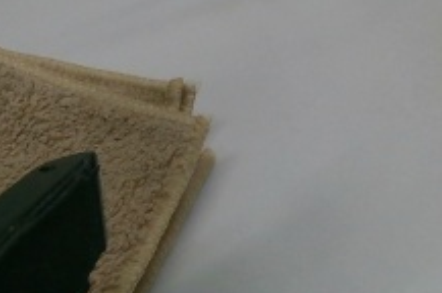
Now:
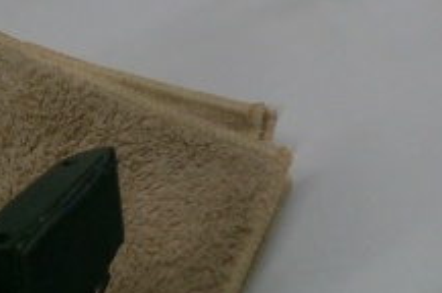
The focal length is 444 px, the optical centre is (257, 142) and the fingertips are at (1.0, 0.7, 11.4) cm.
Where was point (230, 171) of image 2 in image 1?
[148, 142]
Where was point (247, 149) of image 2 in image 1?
[165, 120]
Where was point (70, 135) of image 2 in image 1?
out of view
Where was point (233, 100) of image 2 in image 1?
[151, 78]
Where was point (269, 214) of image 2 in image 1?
[187, 179]
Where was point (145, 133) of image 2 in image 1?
[63, 110]
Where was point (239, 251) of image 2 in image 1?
[155, 214]
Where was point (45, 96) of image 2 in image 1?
out of view
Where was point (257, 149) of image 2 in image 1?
[175, 119]
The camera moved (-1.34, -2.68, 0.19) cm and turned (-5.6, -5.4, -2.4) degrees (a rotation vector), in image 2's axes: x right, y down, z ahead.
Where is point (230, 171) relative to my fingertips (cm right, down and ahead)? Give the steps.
Same point in image 1: (148, 142)
Lens distortion: small
With the camera's turn undone = (148, 142) rotated by (5.6, 5.4, 2.4) degrees = (192, 95)
Shift in y = 95 - 171 = -76 px
Pixels from centre = 95 - 142 = -47 px
Depth = (focal length * move down - pixels from centre * move ahead) / shift = (444 * (-2.68) - (-47) * 0.19) / (-76) = (-1189.92 - (-8.93)) / (-76) = -1180.99 / (-76) = 15.5 cm
Right of the camera = (x - centre x) * depth / focal length = (230 - 257) * 15.5 / 444 = -0.9 cm
Down from the camera = (y - centre y) * depth / focal length = (171 - 142) * 15.5 / 444 = 1.0 cm
Offset = (right, down, depth) - fingertips = (-0.9, 1.0, 15.5) - (1.0, 0.7, 11.4) = (-1.9, 0.3, 4.1) cm
Between the fingers? no
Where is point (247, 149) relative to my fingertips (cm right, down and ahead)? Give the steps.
Same point in image 1: (165, 120)
Lens distortion: small
With the camera's turn undone = (165, 120) rotated by (5.6, 5.4, 2.4) degrees = (209, 74)
Shift in y = 74 - 149 = -75 px
Pixels from centre = 74 - 142 = -68 px
Depth = (focal length * move down - pixels from centre * move ahead) / shift = (444 * (-2.68) - (-68) * 0.19) / (-75) = (-1189.92 - (-12.92)) / (-75) = -1177 / (-75) = 15.7 cm
Right of the camera = (x - centre x) * depth / focal length = (247 - 257) * 15.7 / 444 = -0.4 cm
Down from the camera = (y - centre y) * depth / focal length = (149 - 142) * 15.7 / 444 = 0.2 cm
Offset = (right, down, depth) - fingertips = (-0.4, 0.2, 15.7) - (1.0, 0.7, 11.4) = (-1.4, -0.5, 4.3) cm
Between the fingers? no
